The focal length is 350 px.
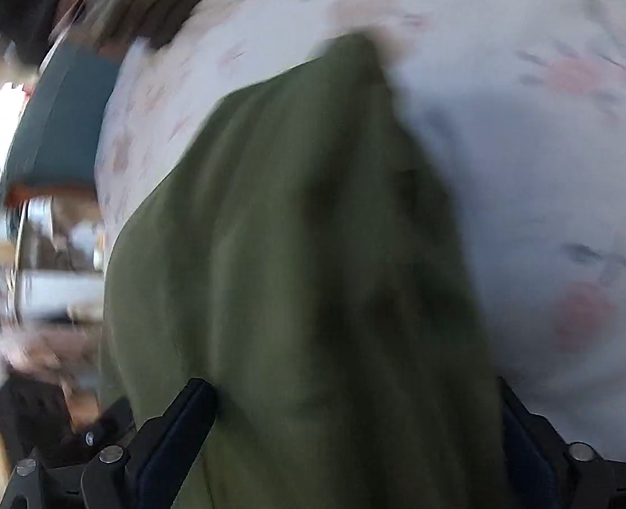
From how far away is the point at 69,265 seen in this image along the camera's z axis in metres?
2.21

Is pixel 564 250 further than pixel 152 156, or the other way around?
pixel 152 156

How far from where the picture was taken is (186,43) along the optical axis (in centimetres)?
34.5

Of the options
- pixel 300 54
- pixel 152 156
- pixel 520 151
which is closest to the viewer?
pixel 520 151

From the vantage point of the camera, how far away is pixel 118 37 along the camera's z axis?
12.52 inches

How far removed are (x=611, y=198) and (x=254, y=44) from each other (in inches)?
10.10

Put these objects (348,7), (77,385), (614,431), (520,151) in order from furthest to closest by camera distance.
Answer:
(77,385)
(348,7)
(520,151)
(614,431)

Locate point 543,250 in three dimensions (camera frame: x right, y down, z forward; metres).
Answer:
(0.070, -0.003, 0.089)

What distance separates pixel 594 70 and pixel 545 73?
0.74 inches

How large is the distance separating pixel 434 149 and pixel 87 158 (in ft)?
1.91

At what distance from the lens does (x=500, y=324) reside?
96mm

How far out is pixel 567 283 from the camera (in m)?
0.08

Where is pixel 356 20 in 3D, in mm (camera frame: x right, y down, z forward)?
(20, -129, 157)

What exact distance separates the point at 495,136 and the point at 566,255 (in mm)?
47

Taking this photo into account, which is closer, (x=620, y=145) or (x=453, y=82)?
(x=620, y=145)

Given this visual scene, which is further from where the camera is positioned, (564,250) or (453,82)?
(453,82)

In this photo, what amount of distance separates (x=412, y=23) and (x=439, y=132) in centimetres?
6.3

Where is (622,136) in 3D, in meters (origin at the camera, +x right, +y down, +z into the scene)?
(0.092, -0.040, 0.069)

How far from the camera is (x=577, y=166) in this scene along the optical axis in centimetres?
8.2

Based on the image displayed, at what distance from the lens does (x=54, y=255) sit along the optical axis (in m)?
2.11

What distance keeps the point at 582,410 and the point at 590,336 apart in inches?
0.91

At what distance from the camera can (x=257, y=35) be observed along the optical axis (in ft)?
0.77

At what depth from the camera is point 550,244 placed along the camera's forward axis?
87 millimetres
